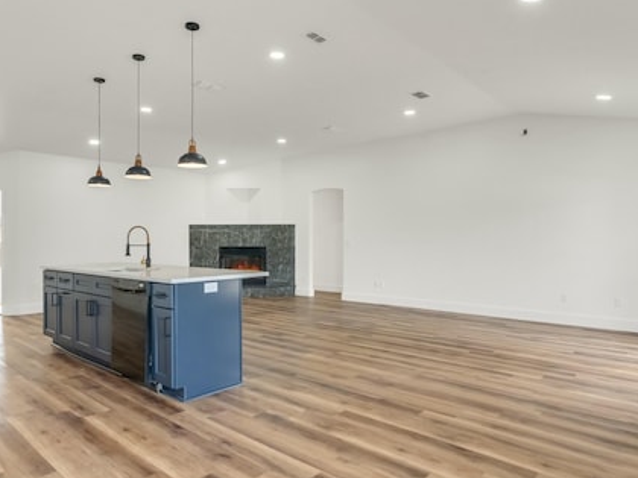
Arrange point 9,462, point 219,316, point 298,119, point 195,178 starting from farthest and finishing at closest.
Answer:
point 195,178 > point 298,119 > point 219,316 > point 9,462

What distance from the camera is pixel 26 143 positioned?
697 cm

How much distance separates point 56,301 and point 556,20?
533cm

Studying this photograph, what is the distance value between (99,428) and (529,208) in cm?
610

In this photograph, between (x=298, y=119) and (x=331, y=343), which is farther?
(x=298, y=119)

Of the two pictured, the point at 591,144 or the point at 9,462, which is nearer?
the point at 9,462

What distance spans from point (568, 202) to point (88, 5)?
20.0ft

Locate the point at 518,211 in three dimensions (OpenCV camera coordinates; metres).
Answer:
(2.89, -0.40, 6.93)

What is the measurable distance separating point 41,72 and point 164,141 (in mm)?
3192

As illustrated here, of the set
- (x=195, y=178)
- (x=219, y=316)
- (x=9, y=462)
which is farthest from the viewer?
(x=195, y=178)

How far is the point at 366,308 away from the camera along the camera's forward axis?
26.0 ft

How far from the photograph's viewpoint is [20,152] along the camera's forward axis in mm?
7334

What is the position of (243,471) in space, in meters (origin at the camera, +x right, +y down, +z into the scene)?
(-0.40, 1.23, 2.48)

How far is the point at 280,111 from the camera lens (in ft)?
20.3

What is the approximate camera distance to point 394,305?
8.17m

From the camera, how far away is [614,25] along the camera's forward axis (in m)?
3.32

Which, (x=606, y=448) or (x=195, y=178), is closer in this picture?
(x=606, y=448)

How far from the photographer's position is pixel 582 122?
639 centimetres

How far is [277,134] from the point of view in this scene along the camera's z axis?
7507 mm

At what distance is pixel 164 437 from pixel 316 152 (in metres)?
7.11

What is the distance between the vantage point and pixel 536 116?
6746 mm

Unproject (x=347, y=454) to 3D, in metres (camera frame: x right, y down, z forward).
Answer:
(0.15, 1.22, 2.67)

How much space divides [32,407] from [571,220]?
651 cm
